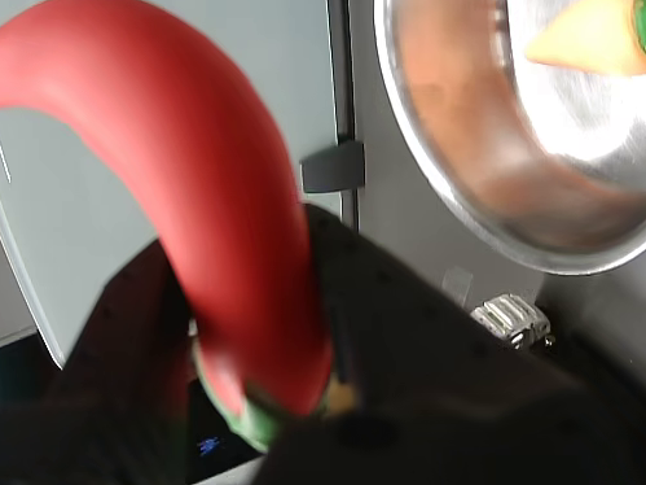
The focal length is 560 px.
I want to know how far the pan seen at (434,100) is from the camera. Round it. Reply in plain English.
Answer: The picture puts the pan seen at (434,100) at a depth of 0.33 m.
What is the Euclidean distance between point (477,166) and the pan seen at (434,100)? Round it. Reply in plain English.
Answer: distance from point (477,166) to the pan seen at (434,100) is roughly 0.05 m
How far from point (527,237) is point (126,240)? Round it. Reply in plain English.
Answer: In the real scene, point (126,240) and point (527,237) are separated by 0.38 m, point to point.
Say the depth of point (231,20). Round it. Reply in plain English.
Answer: The camera is separated from point (231,20) by 0.47 m.
